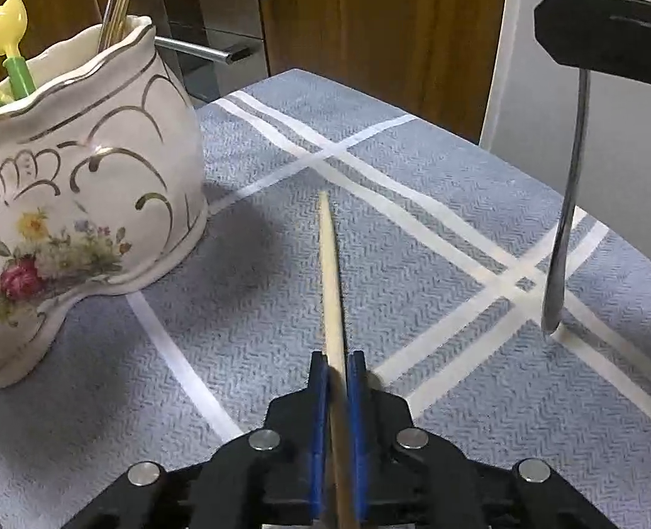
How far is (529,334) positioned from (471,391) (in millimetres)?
34

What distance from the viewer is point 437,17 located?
0.328 metres

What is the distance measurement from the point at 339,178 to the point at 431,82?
0.926ft

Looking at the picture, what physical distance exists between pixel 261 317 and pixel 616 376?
0.142 meters

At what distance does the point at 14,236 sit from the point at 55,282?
1.16 inches

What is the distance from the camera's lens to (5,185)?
92 millimetres

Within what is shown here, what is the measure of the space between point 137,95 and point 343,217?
10.2 centimetres

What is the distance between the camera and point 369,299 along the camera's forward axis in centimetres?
14.6

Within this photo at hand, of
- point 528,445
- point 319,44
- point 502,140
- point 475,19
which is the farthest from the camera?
point 319,44

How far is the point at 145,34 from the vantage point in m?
0.103

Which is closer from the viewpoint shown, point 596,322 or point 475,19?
point 596,322

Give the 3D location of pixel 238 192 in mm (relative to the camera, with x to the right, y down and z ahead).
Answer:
(-44, -36, 190)

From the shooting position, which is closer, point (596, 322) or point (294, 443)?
point (294, 443)

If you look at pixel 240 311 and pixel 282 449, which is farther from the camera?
pixel 240 311

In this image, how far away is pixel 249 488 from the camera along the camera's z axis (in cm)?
6.3

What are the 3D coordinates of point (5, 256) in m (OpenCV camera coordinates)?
(-0.110, -0.003, 0.099)

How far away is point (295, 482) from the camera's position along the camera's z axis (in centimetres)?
6.8

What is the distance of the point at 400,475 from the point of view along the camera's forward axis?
0.231ft

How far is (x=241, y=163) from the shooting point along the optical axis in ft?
0.663

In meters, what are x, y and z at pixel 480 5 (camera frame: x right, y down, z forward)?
(0.145, -0.247, 0.286)

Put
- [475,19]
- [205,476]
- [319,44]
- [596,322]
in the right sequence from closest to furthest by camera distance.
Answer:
[205,476]
[596,322]
[475,19]
[319,44]

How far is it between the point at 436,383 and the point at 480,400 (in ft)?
0.055

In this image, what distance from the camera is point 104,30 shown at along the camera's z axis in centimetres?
12.1
